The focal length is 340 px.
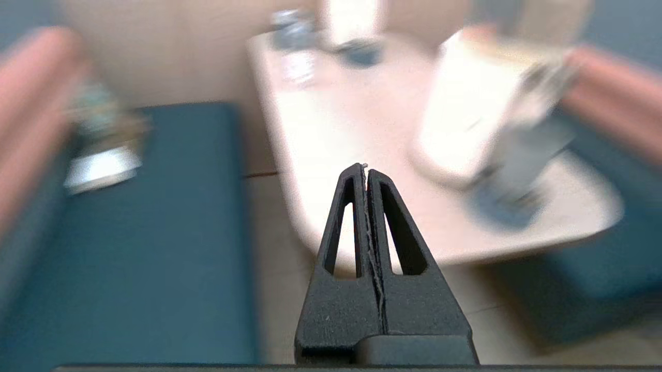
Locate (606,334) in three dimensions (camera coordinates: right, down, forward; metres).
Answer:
(0.913, 0.474, 1.100)

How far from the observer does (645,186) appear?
4.015 ft

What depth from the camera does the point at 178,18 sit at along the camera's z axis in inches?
51.38

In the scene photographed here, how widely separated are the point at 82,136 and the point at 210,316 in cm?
77.6

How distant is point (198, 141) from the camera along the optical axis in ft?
4.066

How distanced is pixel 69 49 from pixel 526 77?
125.6 centimetres

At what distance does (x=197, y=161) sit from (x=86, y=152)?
34.2 cm

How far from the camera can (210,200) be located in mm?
1004

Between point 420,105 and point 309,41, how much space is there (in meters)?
0.586

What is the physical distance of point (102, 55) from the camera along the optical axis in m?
1.324

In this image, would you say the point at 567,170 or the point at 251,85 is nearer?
the point at 567,170

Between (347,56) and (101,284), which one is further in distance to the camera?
(347,56)

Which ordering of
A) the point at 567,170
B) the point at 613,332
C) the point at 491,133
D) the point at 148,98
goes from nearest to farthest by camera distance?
1. the point at 491,133
2. the point at 567,170
3. the point at 613,332
4. the point at 148,98

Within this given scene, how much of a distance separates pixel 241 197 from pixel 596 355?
1241mm

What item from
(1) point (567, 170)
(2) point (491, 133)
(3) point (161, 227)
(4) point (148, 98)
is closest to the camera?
(2) point (491, 133)

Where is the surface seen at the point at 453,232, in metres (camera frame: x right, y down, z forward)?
(0.207, 0.069, 0.564)

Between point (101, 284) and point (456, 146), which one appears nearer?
point (456, 146)

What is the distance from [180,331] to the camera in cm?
70.2

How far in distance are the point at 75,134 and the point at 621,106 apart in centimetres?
189.4

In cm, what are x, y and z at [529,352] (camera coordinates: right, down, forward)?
(71.3, 57.7, 119.1)

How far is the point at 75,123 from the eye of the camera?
3.290ft

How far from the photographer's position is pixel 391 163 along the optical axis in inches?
27.49

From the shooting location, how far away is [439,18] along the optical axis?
1.539m
